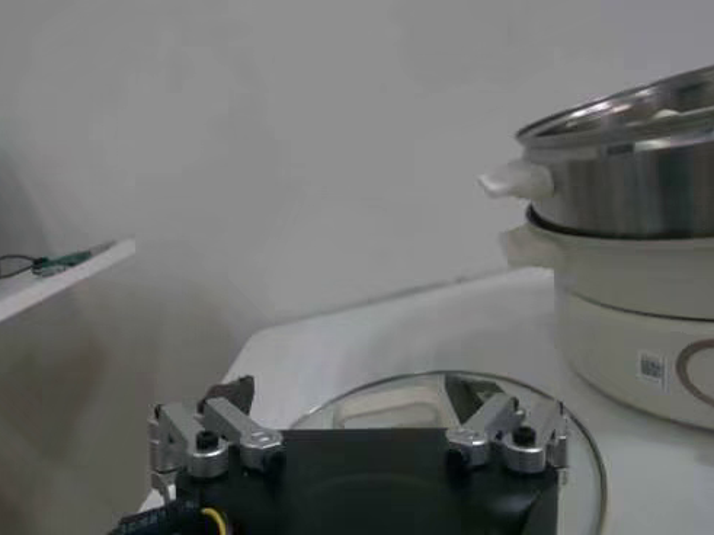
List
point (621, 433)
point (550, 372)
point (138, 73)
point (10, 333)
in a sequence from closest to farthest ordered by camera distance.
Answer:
point (621, 433) → point (550, 372) → point (138, 73) → point (10, 333)

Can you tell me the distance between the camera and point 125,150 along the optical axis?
28.90 inches

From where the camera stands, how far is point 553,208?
379 millimetres

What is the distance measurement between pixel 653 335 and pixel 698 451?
0.08m

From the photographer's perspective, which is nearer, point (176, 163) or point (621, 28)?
point (621, 28)

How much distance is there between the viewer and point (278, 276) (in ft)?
2.53

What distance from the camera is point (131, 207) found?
0.76 meters

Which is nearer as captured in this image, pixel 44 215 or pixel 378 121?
pixel 378 121

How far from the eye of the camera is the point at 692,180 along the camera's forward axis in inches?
11.10

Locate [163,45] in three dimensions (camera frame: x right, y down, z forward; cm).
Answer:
(-28.6, -32.7, 68.7)

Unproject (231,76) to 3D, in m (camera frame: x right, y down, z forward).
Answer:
(-0.185, -0.280, 0.691)

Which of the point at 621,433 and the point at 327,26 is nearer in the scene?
the point at 621,433

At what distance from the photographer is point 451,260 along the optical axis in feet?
2.44

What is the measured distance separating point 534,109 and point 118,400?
85.7 cm

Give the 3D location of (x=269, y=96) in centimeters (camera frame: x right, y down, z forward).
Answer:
(-12.9, -25.0, 69.5)

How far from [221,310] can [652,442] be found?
62.9 centimetres

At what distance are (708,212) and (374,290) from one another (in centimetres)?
51.6

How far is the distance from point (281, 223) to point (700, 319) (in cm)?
55.6

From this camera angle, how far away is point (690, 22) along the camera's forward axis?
0.62 metres

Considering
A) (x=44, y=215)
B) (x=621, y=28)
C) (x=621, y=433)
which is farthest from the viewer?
(x=44, y=215)

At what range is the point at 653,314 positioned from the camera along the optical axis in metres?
0.34

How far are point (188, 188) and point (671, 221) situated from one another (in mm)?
645

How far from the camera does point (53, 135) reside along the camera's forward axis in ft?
2.42
